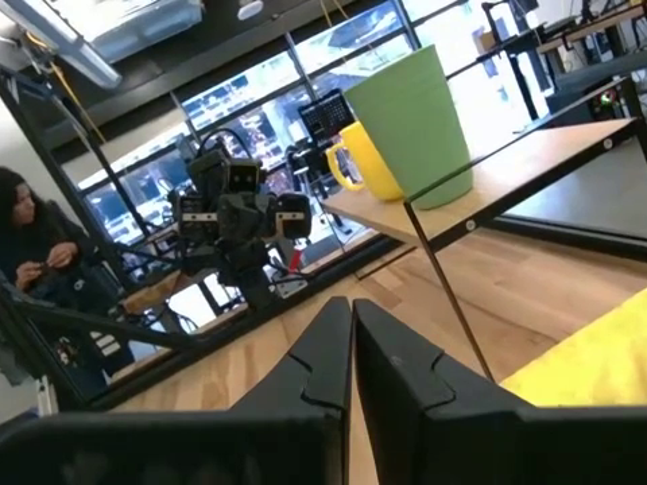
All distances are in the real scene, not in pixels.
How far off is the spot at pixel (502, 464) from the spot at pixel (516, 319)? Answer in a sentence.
The Euclidean distance from the spot at pixel (516, 319) to the spot at pixel (502, 464) measures 1.4 feet.
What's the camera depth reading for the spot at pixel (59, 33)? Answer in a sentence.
The distance between the lens and the spot at pixel (59, 33) is 8.8 feet.
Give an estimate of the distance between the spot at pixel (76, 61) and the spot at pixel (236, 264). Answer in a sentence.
The straight-line distance between the spot at pixel (76, 61) and the spot at pixel (236, 264) is 10.1 feet.
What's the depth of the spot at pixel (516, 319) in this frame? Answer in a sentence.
In camera coordinates, the spot at pixel (516, 319) has a depth of 1.4 feet.
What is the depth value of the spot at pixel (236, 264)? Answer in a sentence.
In this image, the depth of the spot at pixel (236, 264) is roughly 2.5 feet.
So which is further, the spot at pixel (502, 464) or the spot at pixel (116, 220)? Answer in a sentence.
For the spot at pixel (502, 464) versus the spot at pixel (116, 220), the deeper object is the spot at pixel (116, 220).
